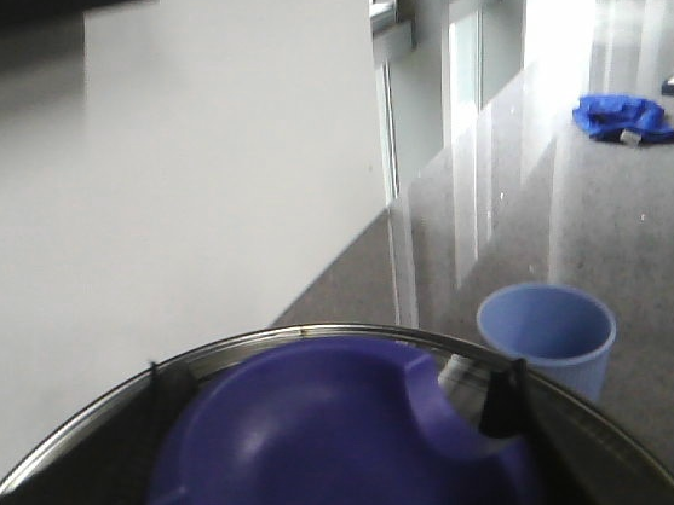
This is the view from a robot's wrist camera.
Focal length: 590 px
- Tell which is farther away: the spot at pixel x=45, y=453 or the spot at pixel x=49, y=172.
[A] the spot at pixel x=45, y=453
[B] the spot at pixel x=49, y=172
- B
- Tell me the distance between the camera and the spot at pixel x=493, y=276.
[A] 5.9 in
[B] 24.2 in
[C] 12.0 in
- B
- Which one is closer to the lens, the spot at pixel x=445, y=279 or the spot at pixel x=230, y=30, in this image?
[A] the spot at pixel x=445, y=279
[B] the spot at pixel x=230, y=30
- B
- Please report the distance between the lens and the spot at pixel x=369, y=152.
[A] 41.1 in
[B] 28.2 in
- B
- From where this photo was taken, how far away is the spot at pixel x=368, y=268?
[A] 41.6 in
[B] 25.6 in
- B
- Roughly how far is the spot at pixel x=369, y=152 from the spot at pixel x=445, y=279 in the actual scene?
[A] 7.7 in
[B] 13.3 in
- A
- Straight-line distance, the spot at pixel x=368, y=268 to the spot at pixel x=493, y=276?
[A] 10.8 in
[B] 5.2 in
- B
